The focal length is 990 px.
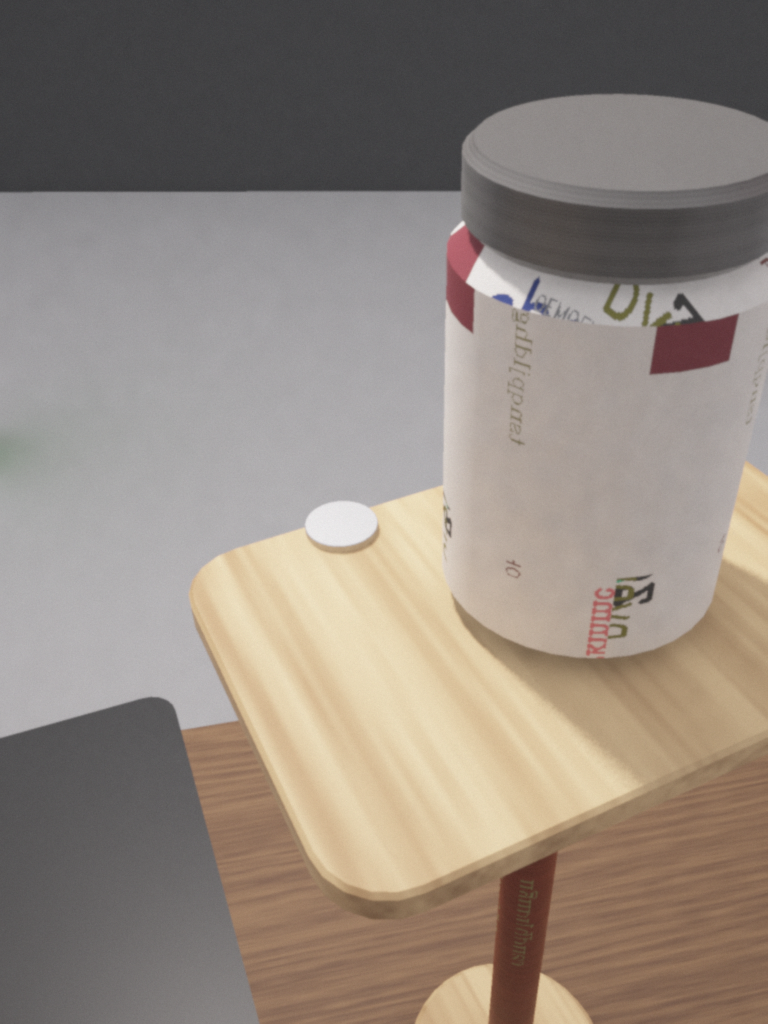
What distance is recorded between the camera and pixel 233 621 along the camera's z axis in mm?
221

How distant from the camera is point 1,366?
2.49 metres

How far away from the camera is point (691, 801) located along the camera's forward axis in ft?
1.50

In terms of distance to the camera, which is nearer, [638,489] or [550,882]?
[638,489]

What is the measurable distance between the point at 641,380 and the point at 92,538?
187.6 centimetres

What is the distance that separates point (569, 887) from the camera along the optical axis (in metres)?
0.42

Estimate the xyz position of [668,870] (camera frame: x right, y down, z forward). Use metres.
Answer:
(0.124, 0.156, 0.430)

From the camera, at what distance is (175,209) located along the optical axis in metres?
3.33

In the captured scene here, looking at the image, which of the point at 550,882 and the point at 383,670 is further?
the point at 550,882

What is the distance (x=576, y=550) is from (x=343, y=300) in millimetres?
2631

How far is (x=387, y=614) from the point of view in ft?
0.73

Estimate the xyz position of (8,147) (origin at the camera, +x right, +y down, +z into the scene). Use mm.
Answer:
(-1291, -1253, 3402)

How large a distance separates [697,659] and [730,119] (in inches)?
4.17

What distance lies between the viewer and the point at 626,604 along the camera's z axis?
7.59 inches

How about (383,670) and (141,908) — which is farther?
(141,908)

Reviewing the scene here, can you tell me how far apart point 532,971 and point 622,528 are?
0.19 m

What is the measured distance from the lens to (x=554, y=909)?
0.42m
